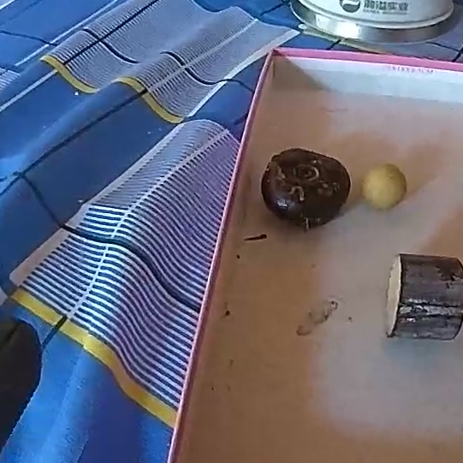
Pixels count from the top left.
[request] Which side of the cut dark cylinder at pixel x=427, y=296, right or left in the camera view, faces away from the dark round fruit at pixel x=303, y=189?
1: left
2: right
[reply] 2
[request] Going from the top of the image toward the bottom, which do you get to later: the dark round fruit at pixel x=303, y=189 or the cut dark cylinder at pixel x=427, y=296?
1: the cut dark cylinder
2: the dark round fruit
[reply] 1
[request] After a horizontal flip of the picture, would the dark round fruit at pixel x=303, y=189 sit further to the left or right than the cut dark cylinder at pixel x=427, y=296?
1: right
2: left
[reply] 1
